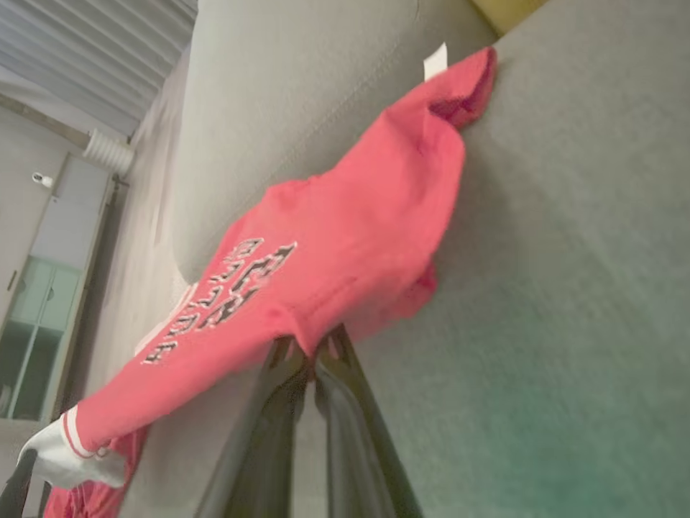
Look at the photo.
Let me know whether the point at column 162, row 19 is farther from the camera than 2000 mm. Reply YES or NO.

YES

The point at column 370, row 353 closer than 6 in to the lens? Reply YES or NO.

NO

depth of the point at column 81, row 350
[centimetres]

The depth is 217.0 cm.

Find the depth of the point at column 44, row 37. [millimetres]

Its depth is about 2825 mm.

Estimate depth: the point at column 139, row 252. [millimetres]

I'd say 1981 mm.

